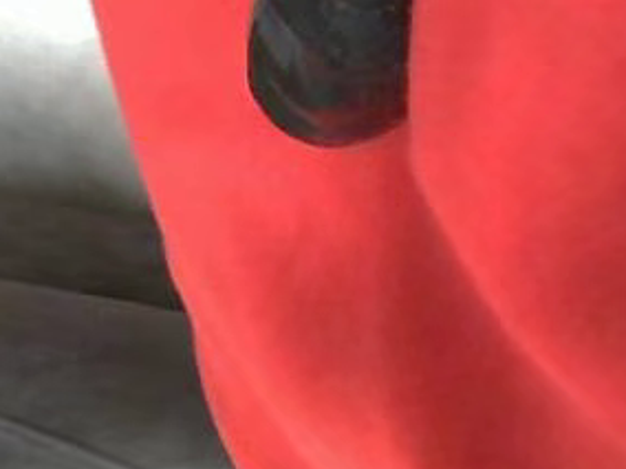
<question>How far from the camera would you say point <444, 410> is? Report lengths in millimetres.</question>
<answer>85 mm</answer>
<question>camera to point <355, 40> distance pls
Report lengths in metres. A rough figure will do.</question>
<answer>0.07 m</answer>
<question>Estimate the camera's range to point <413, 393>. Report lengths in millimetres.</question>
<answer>89 mm</answer>
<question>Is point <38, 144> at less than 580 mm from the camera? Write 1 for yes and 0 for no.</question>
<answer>0</answer>
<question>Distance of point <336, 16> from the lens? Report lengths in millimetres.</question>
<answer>64 mm</answer>
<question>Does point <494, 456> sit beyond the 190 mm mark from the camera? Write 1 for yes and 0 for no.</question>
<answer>0</answer>
